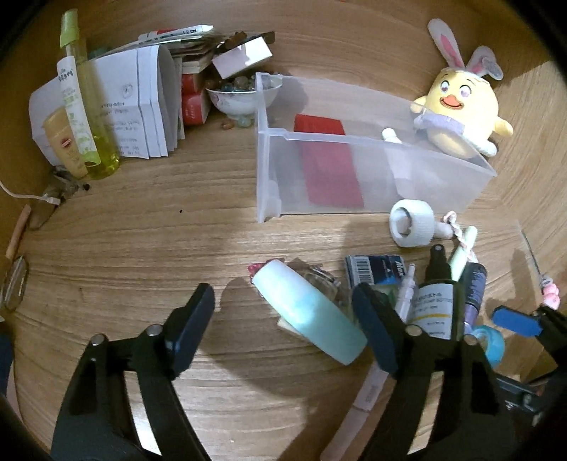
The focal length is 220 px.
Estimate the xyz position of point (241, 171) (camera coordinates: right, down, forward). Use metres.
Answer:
(-0.042, -0.058, 0.209)

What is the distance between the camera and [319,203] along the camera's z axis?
0.552 ft

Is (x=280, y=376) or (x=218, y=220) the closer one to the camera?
(x=280, y=376)

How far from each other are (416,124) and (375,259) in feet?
0.858

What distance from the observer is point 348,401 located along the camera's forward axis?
0.311 ft

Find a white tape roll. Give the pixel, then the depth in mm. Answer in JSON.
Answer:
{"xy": [411, 222], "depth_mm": 147}

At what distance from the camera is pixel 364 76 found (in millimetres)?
302

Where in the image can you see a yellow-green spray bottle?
(85,106)

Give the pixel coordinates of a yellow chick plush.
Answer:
(461, 114)

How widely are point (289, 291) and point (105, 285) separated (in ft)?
0.456

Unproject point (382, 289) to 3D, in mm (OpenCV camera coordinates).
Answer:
(66, 40, 131)

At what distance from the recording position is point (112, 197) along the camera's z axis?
0.174 meters

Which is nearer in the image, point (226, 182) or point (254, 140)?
point (226, 182)

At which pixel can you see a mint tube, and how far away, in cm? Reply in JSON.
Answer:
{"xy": [308, 312], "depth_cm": 10.4}

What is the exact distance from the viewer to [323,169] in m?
0.137

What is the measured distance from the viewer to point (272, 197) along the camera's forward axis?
0.506ft

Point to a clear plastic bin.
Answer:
(354, 170)

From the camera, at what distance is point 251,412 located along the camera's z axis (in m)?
0.088

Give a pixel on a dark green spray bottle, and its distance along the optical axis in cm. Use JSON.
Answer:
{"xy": [438, 301], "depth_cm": 9.8}

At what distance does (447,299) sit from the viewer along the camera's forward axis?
0.096 meters

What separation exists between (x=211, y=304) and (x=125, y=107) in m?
0.220

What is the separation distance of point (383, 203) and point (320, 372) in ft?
0.474

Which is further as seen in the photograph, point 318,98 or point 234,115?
point 234,115
